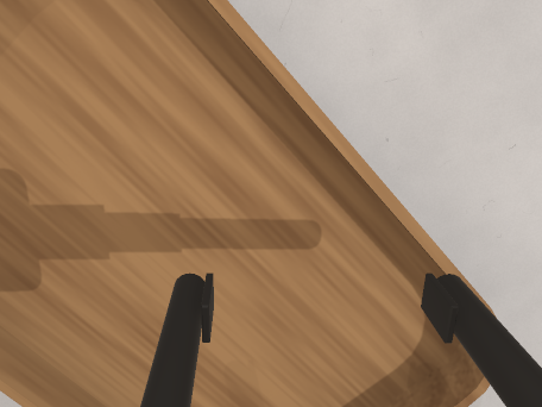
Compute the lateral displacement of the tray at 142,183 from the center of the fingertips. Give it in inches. left by 2.7 inches
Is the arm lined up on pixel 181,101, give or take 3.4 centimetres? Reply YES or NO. NO
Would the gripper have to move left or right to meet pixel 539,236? right
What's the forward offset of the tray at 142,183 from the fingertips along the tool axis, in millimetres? 44 millimetres
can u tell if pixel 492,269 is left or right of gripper right
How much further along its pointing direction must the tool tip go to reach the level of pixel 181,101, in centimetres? 4.5 centimetres
